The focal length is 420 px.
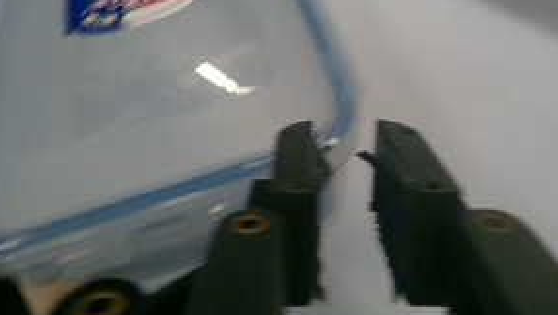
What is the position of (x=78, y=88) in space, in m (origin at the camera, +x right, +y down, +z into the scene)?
(-0.065, -0.023, 0.142)

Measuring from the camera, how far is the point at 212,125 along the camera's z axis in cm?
13.0

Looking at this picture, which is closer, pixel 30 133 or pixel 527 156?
pixel 30 133

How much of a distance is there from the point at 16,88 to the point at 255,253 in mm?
122

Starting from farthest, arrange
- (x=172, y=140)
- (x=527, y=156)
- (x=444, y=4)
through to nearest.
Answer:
(x=444, y=4)
(x=527, y=156)
(x=172, y=140)

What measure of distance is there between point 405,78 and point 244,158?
4.80 inches

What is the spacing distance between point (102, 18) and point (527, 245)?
150mm

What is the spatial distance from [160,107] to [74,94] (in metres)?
0.030

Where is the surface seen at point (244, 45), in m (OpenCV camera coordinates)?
(-0.011, -0.037, 0.140)

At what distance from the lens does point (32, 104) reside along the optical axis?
0.464ft

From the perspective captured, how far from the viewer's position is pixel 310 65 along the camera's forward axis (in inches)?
5.25

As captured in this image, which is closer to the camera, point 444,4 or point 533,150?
point 533,150

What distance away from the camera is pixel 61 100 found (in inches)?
5.54

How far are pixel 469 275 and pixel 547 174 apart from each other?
133 millimetres

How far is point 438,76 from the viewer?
0.656ft

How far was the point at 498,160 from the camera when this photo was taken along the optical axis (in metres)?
0.174

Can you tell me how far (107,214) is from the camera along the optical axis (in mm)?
122

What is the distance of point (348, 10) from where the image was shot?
0.758 feet

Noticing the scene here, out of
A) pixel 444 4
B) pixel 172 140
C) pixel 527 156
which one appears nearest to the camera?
pixel 172 140

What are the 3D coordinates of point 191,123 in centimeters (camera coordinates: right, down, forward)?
(-2.7, -1.1, 13.1)

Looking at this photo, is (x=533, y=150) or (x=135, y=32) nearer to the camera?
(x=135, y=32)

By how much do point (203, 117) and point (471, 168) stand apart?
0.115m

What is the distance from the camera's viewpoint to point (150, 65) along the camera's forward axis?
0.141 meters
